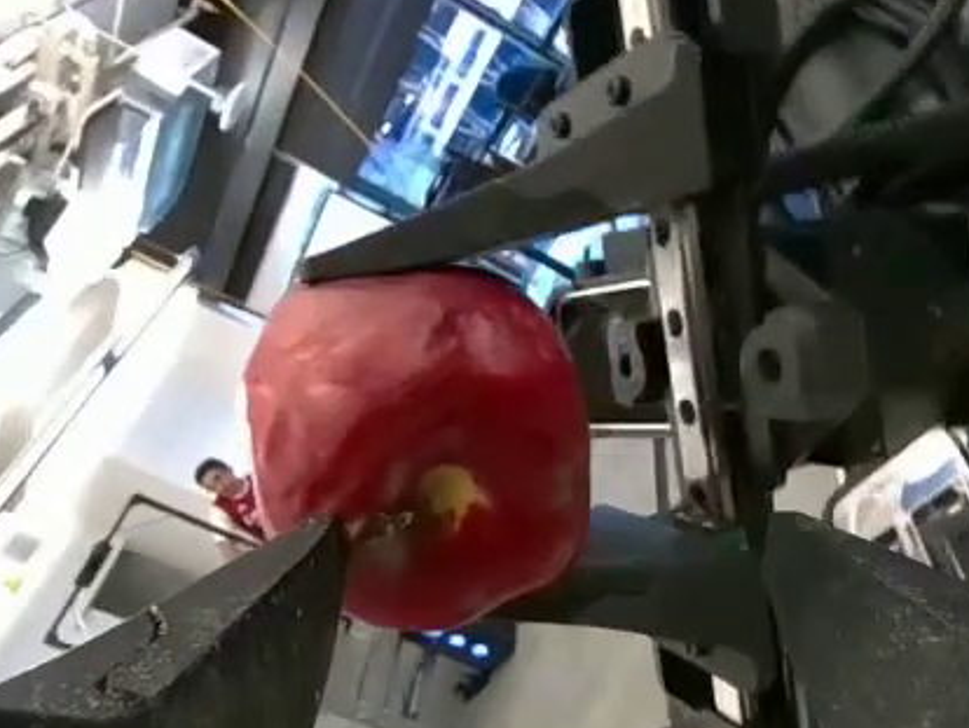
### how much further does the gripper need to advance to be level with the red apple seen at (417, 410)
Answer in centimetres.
1.3 cm

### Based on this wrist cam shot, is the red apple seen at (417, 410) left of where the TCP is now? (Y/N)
Y

